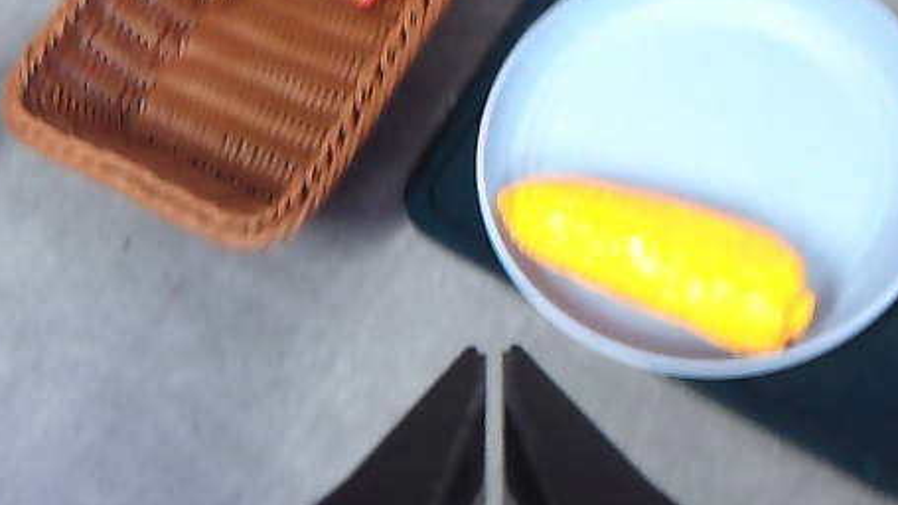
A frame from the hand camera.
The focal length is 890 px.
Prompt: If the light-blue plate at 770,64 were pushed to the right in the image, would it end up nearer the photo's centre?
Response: no

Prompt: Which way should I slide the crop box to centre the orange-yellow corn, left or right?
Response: right

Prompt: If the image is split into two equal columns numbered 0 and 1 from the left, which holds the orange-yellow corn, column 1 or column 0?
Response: column 1

